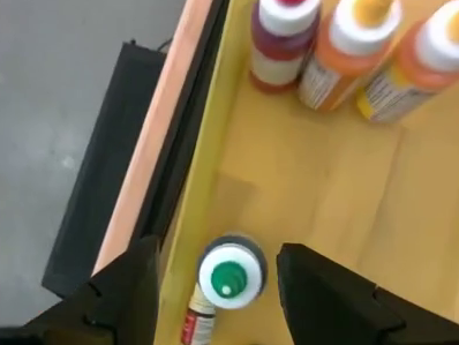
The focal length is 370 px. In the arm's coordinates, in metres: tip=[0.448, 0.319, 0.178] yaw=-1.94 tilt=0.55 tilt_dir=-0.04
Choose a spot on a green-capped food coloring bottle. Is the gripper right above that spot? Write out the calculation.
Green-capped food coloring bottle: at (228, 280)
Spot straight below the gripper: (236, 254)
Error right in the picture ~ -0.004 m
Error up in the picture ~ -0.010 m
Picture right, in the arm's axes = (cos(yaw), sin(yaw)) = (cos(-1.94), sin(-1.94)) = (-0.361, -0.933)
Picture up, in the arm's axes = (-sin(yaw), cos(yaw)) = (0.933, -0.361)
Move = error right * picture right + error up * picture up = -0.004 * (-0.361, -0.933) + (-0.010) * (0.933, -0.361) = (-0.008, 0.007) m
New position = tip + move = (0.448, 0.319) + (-0.008, 0.007) = (0.440, 0.326) m
Distance to move = sqrt((-0.008)**2 + 0.007**2) = 0.011 m
Lined up (within 0.02 m)? 0.011 < 0.02, so yes
